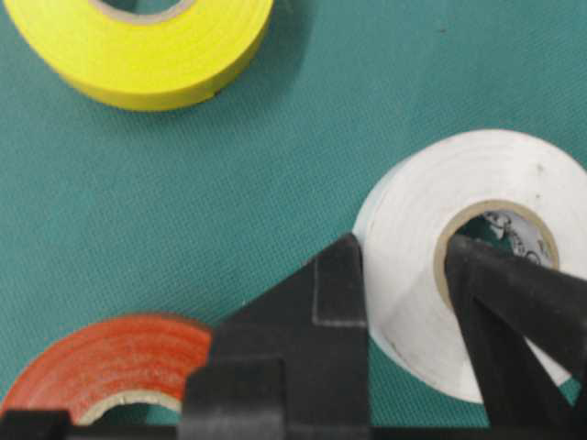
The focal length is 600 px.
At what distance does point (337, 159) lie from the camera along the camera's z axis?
0.184m

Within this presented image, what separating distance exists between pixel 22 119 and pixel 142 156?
36 mm

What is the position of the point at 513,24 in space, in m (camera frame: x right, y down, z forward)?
(0.072, -0.066, 0.192)

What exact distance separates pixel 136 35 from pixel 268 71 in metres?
0.042

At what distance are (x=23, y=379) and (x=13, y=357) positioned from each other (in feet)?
0.066

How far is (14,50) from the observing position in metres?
0.175

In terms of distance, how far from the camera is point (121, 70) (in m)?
0.159

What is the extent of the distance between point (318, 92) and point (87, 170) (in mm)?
73

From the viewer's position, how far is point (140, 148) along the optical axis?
178 mm

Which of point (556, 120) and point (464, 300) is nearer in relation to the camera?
point (464, 300)

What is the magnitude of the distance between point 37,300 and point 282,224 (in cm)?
7.5

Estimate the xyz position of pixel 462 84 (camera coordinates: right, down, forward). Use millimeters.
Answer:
(55, -46, 189)

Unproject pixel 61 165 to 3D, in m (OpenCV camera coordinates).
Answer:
(-0.067, -0.018, 0.175)

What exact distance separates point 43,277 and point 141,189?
0.124 feet

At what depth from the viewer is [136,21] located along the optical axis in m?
0.160

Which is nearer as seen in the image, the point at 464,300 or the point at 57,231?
the point at 464,300

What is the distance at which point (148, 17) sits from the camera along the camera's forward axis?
0.527ft

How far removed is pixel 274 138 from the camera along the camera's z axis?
0.597 ft

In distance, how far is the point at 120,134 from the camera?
0.177m

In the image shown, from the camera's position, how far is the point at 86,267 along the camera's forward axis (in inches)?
6.85
